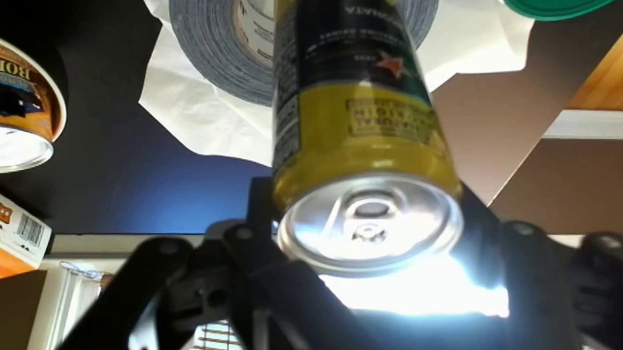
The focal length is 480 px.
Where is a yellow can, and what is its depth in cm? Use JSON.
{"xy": [362, 166], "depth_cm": 12.9}
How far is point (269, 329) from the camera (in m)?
0.10
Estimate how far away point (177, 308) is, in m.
0.11
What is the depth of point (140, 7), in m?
0.32
